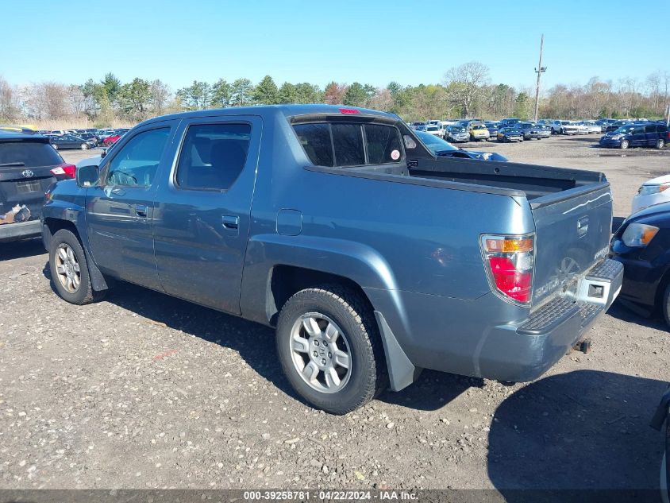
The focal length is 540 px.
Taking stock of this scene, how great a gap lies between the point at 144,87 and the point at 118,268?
259 feet

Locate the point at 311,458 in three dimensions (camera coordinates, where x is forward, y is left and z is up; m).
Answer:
(3.13, 0.13, -1.19)

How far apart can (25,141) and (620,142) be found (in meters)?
35.3

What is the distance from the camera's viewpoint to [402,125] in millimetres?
4903

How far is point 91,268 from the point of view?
211 inches

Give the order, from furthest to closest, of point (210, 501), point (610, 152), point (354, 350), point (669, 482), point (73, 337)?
1. point (610, 152)
2. point (73, 337)
3. point (354, 350)
4. point (210, 501)
5. point (669, 482)

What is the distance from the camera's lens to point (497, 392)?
383 centimetres

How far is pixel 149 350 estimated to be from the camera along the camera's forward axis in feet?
15.1

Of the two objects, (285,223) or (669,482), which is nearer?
(669,482)

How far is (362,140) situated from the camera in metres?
4.39

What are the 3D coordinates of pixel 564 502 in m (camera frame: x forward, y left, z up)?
(2.73, -1.15, -1.26)

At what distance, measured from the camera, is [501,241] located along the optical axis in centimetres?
274

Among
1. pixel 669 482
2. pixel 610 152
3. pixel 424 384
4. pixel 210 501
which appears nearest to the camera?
pixel 669 482

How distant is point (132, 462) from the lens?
3.12m

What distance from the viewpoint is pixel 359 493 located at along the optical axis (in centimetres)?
284

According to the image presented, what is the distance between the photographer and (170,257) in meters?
4.28

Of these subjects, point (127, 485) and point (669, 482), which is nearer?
point (669, 482)

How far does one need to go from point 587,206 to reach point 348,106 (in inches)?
80.6

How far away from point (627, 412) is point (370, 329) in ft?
6.00

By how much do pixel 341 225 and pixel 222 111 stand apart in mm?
1589

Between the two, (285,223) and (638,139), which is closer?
(285,223)

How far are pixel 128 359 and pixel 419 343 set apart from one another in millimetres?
2584

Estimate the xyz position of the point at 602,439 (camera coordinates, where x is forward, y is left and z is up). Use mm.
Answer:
(3273, -1615, -1129)
